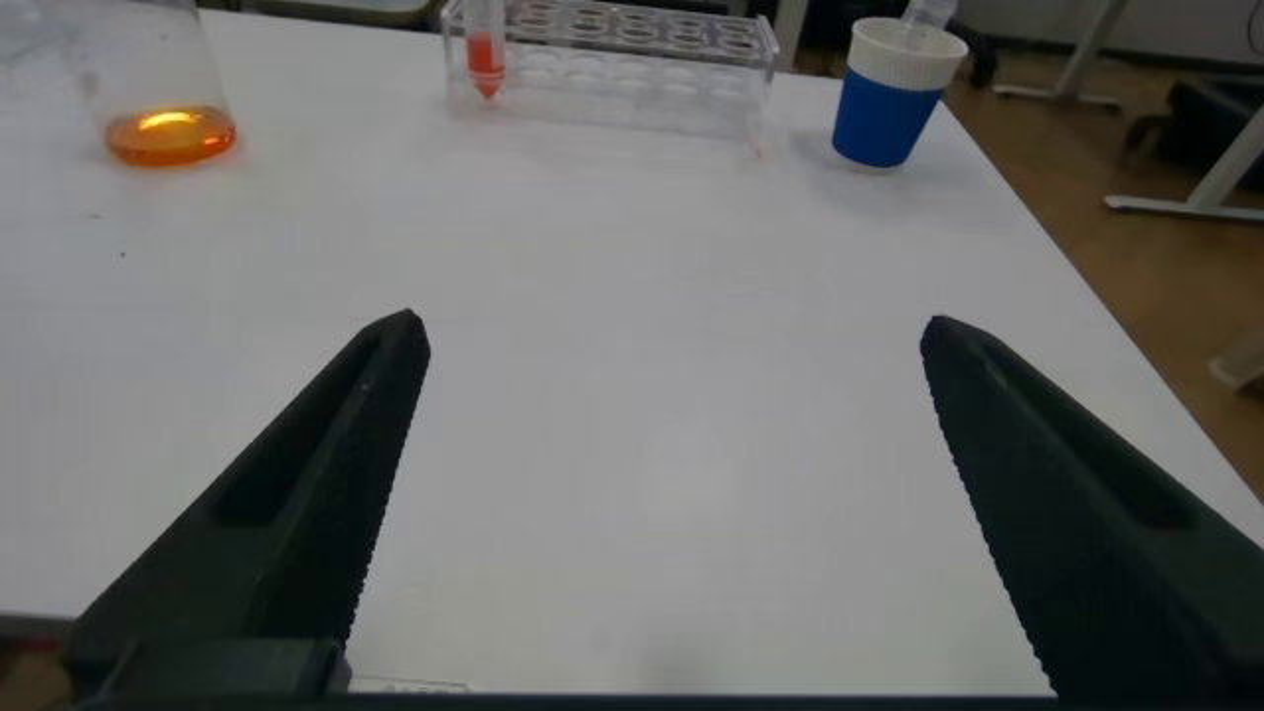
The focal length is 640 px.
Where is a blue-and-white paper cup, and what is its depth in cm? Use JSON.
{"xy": [897, 79], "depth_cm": 43.1}
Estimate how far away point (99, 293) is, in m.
0.316
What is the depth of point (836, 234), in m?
0.420
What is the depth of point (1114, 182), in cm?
219.4
